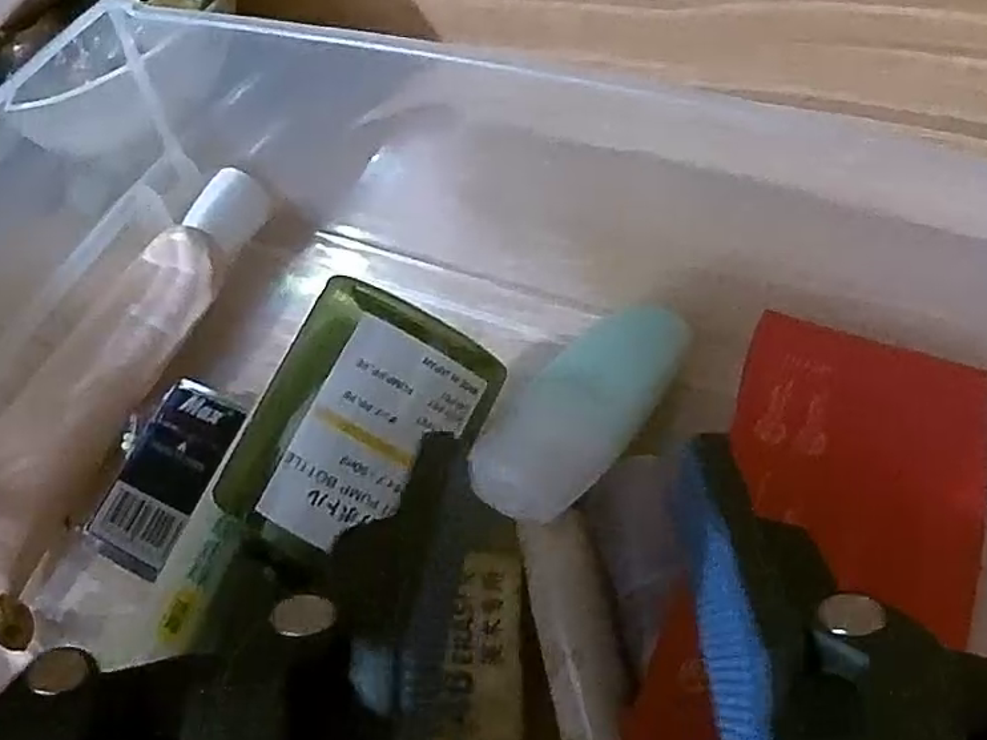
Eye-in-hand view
Comparing how far the dark green bottle at pixel 357,427 and the mint-capped tube at pixel 583,401 are from the camera, the farther is the mint-capped tube.
Seen from the camera, the red packet at pixel 862,427 lies at a depth of 15 centimetres.
